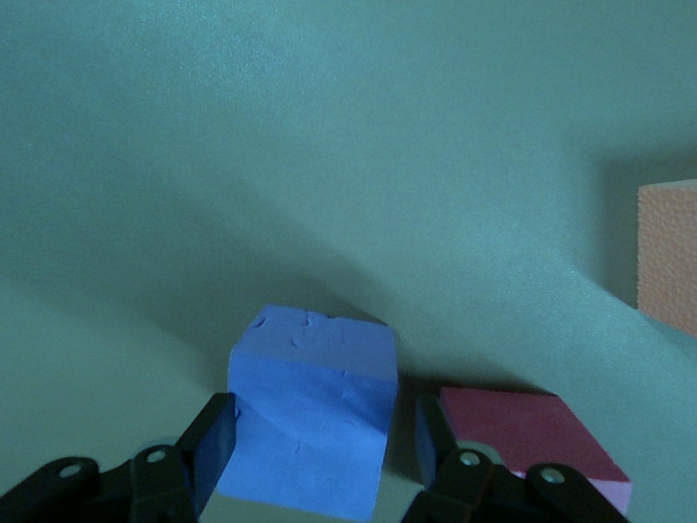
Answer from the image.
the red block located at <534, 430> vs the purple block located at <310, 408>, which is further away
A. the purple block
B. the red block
B
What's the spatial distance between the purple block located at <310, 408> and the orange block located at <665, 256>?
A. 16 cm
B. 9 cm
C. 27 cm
A
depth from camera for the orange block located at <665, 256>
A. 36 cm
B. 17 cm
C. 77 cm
B
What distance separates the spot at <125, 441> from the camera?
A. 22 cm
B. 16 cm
A
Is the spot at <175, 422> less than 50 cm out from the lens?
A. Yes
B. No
A
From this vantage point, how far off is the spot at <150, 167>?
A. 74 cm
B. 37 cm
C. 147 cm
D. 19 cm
D
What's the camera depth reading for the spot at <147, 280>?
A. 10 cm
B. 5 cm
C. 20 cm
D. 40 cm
C
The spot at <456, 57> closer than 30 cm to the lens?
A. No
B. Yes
B
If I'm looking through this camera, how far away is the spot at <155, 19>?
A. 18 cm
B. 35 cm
A
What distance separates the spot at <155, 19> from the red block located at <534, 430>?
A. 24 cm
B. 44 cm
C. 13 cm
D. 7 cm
A
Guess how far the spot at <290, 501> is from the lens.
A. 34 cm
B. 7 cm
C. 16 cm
C
